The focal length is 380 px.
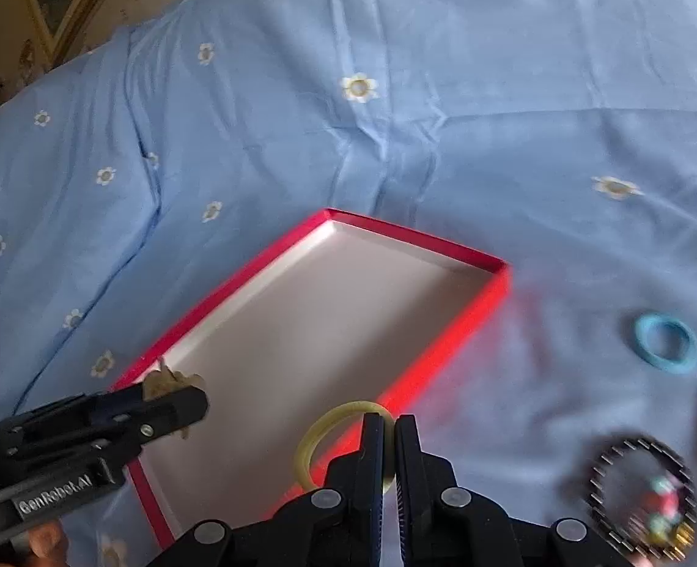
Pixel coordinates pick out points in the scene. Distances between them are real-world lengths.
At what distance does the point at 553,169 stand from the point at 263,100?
0.427 metres

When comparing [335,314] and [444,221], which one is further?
[444,221]

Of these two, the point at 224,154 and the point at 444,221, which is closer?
the point at 444,221

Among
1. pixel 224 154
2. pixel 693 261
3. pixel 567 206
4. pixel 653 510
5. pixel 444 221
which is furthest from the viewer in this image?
pixel 224 154

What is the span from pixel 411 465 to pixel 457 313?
179 millimetres

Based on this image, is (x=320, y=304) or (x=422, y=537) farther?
(x=320, y=304)

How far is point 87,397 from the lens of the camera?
0.579 feet

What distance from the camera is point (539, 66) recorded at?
34.3 centimetres

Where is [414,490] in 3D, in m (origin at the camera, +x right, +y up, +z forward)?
(0.015, -0.047, 0.076)

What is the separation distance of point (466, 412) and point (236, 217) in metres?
0.474

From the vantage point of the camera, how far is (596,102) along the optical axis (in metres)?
0.313

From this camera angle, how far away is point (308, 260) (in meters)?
0.375

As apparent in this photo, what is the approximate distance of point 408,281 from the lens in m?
0.300

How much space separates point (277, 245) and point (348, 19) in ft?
1.110

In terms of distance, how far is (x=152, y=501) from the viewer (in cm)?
19.9

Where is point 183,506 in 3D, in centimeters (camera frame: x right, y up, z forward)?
(-11.9, -14.8, 20.7)

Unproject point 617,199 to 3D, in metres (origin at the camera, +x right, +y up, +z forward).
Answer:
(0.229, 0.081, 0.261)

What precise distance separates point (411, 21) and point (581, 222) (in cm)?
34.4

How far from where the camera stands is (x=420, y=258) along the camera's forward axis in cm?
31.4

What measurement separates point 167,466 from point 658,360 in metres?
0.338

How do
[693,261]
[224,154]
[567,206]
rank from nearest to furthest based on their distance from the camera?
1. [693,261]
2. [567,206]
3. [224,154]

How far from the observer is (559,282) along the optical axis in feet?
0.756

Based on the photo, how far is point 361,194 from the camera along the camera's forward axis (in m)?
0.453
